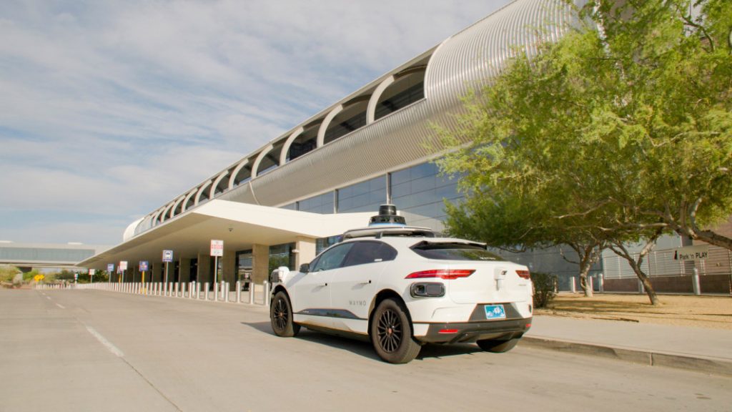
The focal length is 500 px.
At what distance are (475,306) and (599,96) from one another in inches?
274

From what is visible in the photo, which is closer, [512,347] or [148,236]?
[512,347]

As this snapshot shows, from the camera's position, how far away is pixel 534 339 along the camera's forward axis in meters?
8.26

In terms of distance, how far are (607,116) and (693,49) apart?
2.60m

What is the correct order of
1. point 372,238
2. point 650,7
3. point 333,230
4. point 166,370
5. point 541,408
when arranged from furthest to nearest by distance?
point 333,230 > point 650,7 > point 372,238 > point 166,370 > point 541,408

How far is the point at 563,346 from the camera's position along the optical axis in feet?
25.4

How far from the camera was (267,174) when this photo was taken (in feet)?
147

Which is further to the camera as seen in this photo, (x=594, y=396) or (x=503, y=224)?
(x=503, y=224)

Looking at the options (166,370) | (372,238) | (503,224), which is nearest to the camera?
(166,370)

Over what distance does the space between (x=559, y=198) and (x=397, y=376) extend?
9.13 metres

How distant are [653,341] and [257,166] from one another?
139 ft

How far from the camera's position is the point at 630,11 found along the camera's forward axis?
887 inches

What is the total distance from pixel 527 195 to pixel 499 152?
132 centimetres

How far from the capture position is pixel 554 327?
977 cm

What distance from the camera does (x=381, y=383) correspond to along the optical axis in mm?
5273

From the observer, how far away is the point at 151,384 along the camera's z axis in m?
5.14

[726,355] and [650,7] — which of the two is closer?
[726,355]

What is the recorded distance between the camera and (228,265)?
4412 cm

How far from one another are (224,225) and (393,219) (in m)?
15.4

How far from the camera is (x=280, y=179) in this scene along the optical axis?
4319 centimetres

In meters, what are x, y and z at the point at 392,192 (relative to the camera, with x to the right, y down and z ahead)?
(1.77, -0.87, 33.31)

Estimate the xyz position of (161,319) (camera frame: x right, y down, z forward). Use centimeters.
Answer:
(-529, 293, 1305)

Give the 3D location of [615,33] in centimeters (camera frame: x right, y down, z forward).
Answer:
(559, -387, 1130)
